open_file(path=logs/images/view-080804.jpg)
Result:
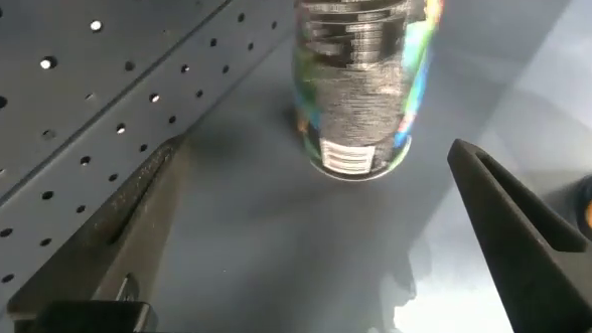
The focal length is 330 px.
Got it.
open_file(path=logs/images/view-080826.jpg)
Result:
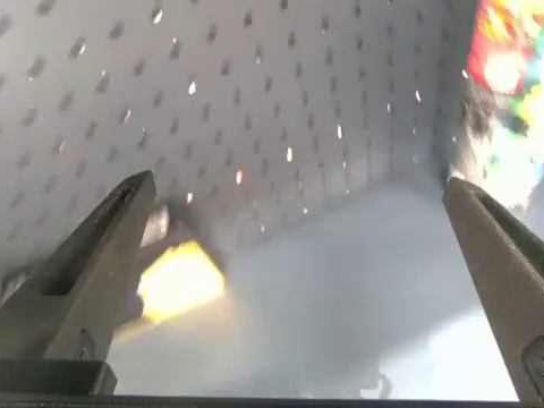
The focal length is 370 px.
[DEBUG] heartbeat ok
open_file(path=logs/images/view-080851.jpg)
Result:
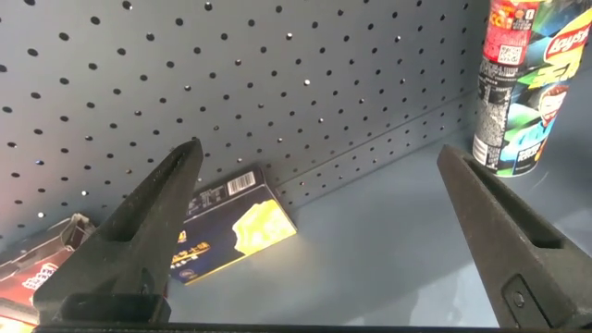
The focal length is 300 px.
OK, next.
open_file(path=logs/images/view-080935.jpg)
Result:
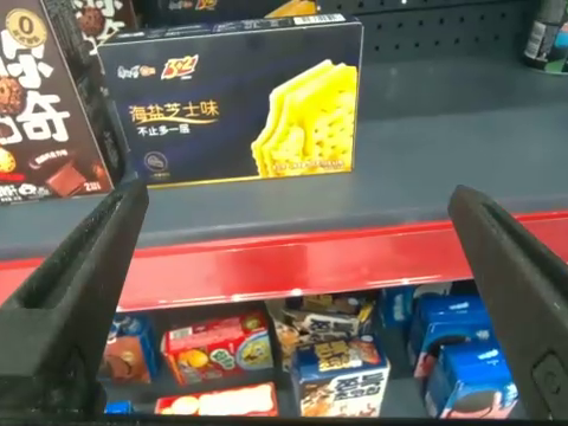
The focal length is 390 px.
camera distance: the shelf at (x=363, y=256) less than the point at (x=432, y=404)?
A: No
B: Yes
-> B: Yes
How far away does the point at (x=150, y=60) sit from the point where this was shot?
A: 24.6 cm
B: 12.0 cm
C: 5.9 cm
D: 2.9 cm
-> A: 24.6 cm
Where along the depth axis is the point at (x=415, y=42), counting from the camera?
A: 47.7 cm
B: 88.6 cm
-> A: 47.7 cm
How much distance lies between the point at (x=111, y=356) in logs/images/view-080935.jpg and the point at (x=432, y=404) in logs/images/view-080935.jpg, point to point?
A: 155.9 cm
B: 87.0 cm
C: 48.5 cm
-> C: 48.5 cm
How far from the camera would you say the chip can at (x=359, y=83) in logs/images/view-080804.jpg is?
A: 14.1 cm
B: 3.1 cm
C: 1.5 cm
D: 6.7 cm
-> A: 14.1 cm
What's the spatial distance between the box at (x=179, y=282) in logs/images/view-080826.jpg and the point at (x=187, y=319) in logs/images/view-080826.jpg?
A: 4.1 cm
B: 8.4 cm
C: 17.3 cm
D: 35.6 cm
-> A: 4.1 cm
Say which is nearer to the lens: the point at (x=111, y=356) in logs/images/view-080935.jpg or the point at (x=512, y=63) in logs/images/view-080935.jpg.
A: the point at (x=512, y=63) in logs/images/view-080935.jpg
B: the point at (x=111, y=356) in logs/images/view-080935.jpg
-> A: the point at (x=512, y=63) in logs/images/view-080935.jpg
